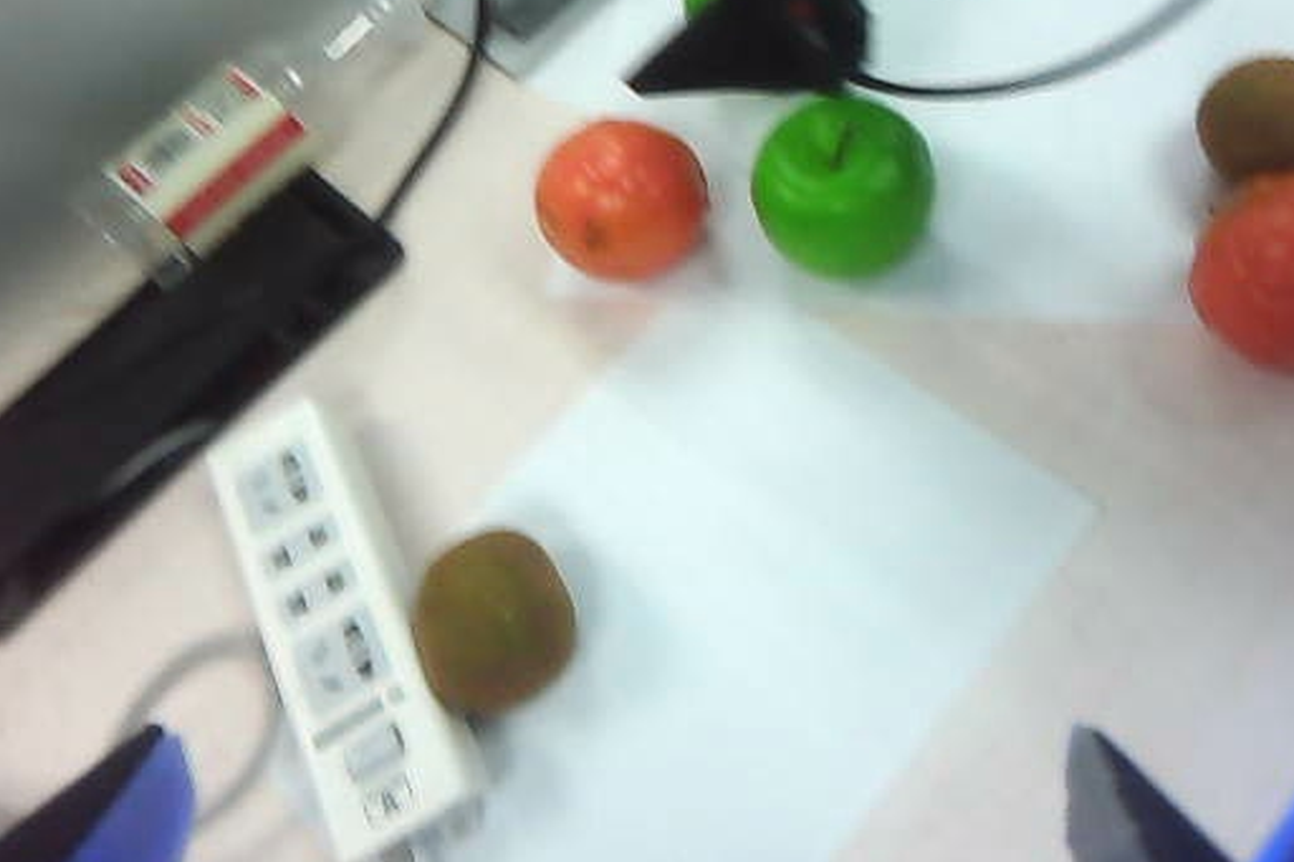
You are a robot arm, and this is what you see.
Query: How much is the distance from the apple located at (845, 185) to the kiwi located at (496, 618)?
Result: 8.6 inches
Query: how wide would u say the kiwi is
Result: 2.4 inches
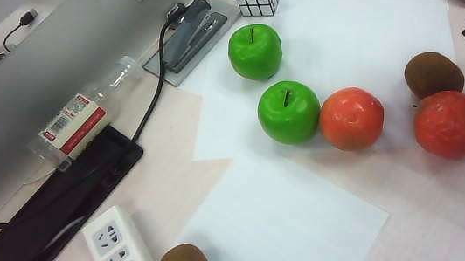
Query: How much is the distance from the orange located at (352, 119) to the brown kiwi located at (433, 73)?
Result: 4.7 inches
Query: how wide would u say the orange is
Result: 2.9 inches
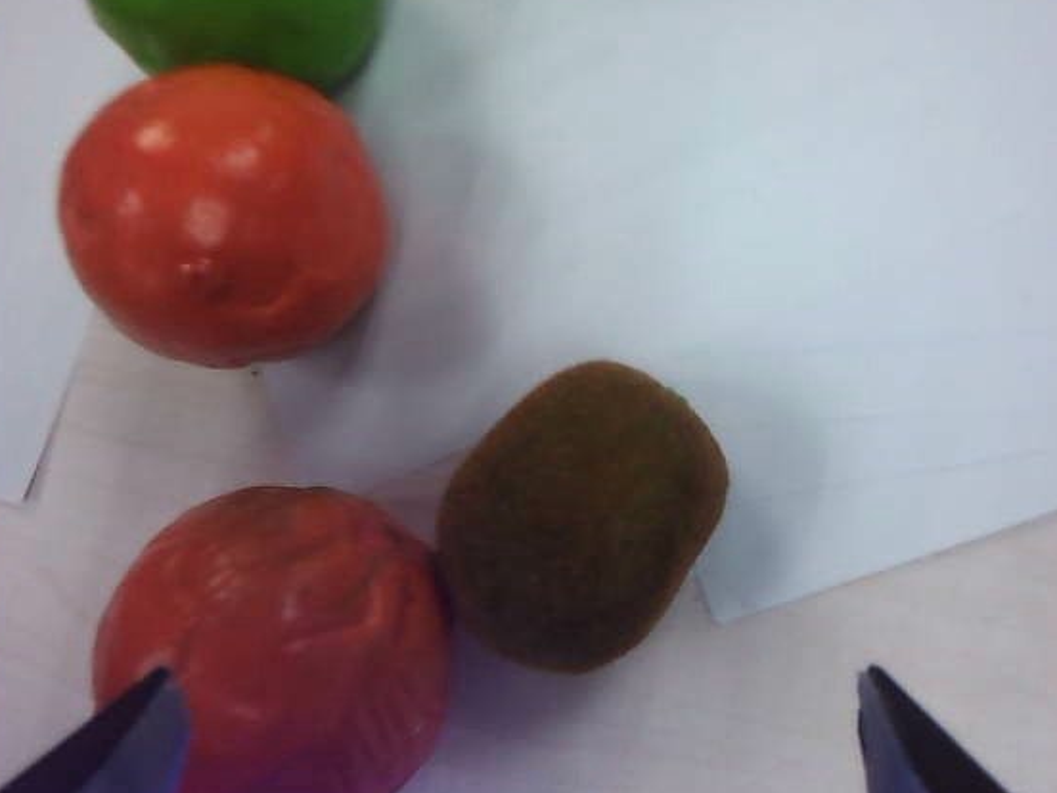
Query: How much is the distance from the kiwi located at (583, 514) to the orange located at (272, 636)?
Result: 2.6 inches
